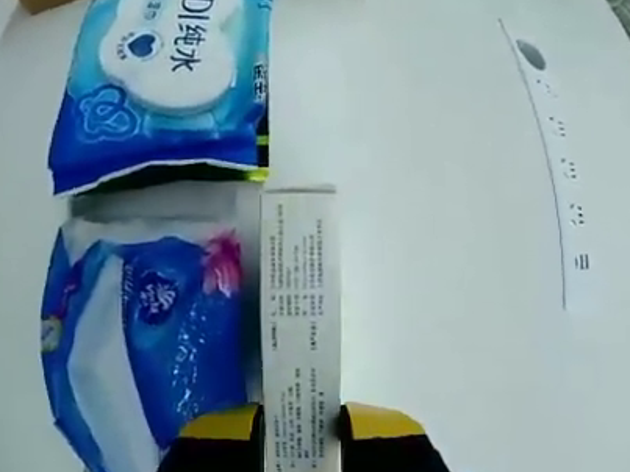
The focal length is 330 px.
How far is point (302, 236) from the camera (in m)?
0.114
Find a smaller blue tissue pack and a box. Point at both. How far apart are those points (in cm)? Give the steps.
Smaller blue tissue pack: pixel (169, 64), depth ≈ 12.8 cm
Box: pixel (302, 297), depth ≈ 11.3 cm
Gap across the image ≈ 12.4 cm
Depth gap = 12.8 − 11.3 = 1.5 cm
Straight-line distance = √(gap across the image² + depth gap²) = √(12.4² + 1.5²) = 12.5 cm
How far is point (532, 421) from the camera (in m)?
0.195
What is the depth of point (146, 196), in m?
0.165
